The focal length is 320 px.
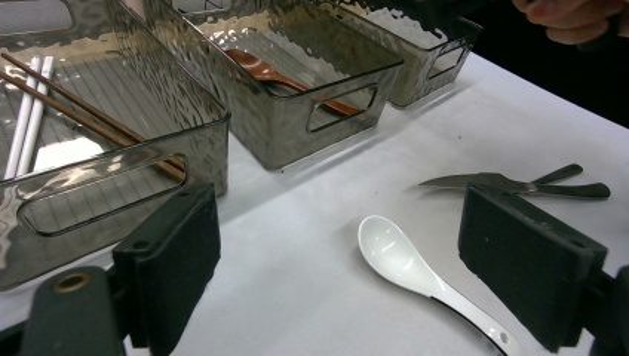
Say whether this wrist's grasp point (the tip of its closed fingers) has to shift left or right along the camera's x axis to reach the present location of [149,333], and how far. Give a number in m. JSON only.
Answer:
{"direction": "left", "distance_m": 0.044}

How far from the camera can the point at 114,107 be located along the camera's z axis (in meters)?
0.302

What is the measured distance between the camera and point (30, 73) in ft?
0.988

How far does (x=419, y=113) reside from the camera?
15.45 inches

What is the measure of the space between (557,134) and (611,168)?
0.070 meters

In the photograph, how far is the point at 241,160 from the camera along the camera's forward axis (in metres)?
0.286

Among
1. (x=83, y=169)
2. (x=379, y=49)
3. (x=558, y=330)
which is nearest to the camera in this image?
(x=558, y=330)

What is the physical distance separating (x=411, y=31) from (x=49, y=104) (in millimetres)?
460

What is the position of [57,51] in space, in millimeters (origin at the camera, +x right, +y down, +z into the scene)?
(-268, -133, 333)

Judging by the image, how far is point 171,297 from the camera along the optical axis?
68 mm

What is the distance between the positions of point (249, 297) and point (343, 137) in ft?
0.588

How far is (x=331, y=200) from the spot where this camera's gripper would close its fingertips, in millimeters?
160

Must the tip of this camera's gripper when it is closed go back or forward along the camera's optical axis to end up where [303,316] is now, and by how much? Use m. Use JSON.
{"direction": "forward", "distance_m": 0.090}

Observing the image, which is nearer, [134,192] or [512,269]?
[512,269]

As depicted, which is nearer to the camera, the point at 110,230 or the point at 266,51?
the point at 110,230

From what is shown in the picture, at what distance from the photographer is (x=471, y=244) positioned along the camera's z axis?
9.2 cm

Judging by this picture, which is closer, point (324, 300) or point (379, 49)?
point (324, 300)

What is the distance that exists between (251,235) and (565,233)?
7.80 inches

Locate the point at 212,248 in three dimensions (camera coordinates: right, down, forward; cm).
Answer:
(-2.9, 2.0, 9.1)

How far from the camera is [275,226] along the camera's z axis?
0.246 m

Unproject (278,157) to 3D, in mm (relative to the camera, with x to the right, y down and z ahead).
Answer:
(-30, -17, 272)

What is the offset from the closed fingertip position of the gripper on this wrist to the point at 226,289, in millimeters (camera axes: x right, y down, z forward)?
(-66, 64, 92)

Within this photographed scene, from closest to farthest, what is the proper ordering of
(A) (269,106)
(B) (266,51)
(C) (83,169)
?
(C) (83,169) < (A) (269,106) < (B) (266,51)

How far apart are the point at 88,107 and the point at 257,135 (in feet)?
0.504

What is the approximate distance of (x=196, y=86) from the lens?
0.757 ft

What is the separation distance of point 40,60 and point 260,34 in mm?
256

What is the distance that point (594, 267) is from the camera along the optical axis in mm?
63
